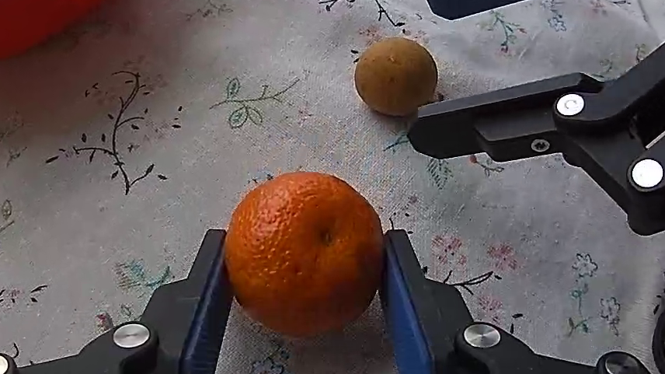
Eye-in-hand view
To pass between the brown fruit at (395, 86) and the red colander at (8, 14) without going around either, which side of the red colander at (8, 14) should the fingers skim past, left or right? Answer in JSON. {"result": "right"}
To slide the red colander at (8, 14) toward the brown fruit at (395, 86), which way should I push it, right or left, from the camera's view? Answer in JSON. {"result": "right"}
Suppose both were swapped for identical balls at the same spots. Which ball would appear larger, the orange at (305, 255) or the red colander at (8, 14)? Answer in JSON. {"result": "the orange"}
